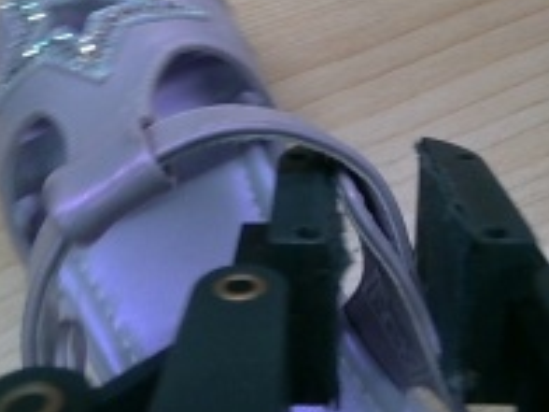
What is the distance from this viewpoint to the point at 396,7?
18.3 cm

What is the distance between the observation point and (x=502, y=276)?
75 millimetres

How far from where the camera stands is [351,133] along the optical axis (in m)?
0.167

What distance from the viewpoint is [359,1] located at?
0.609ft

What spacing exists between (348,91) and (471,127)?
1.42 inches

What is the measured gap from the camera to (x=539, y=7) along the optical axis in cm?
17.8

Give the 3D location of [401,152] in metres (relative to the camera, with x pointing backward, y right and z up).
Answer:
(-0.163, 0.035, 0.015)

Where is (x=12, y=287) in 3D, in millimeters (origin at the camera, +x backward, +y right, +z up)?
(-160, -66, -20)

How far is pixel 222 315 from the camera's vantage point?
0.067 meters

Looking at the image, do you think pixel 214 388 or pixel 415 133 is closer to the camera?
pixel 214 388

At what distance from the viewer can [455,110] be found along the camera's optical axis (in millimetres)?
166

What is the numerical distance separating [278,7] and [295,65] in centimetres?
2.4

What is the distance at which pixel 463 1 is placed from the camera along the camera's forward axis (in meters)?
0.181

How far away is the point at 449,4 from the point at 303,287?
137 millimetres

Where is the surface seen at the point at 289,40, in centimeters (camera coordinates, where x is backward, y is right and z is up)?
(-18.2, 0.5, 5.0)

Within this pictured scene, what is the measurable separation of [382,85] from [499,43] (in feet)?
0.126

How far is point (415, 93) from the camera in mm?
170

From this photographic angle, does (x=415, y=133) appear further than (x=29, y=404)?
Yes
